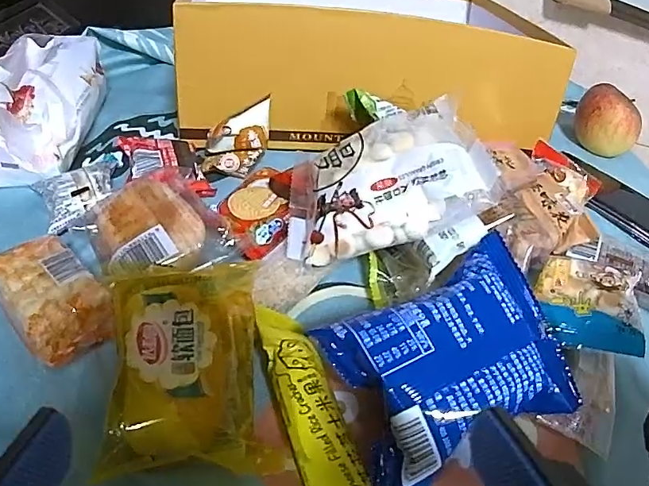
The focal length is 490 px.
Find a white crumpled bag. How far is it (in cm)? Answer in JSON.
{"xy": [34, 107], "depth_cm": 34.2}
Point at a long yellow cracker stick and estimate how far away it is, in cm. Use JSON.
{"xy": [325, 457], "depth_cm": 17.3}
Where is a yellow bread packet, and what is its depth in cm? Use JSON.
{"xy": [183, 369], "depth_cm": 17.9}
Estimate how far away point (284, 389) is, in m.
0.199
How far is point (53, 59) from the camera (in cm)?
39.2
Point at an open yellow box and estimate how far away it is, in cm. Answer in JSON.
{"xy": [365, 83], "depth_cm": 34.2}
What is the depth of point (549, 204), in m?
0.272
